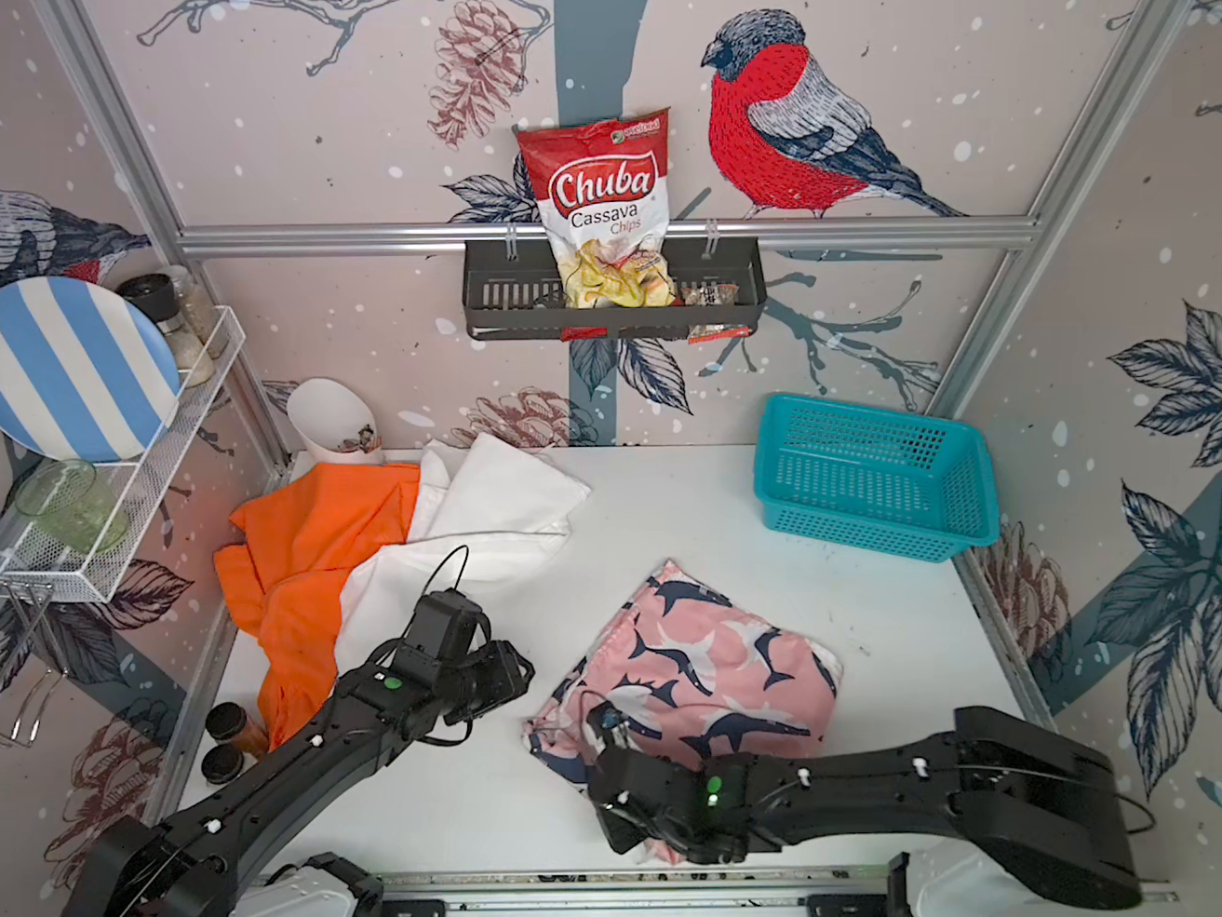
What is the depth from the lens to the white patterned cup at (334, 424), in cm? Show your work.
Physical size: about 12.1 cm
Edges: (309, 450), (360, 399)
Size in pixels = sqrt((360 - 309)^2 + (450 - 399)^2) = 72 px
Focal length: about 680 px
Distance = focal length * physical size / size in pixels = 680 * 12.1 / 72 = 114.3 cm
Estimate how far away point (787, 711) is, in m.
0.891
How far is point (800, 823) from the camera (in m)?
0.542
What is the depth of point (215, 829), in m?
0.447
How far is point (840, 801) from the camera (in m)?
0.518
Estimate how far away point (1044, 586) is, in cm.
97.6
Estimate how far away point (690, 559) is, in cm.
107.7
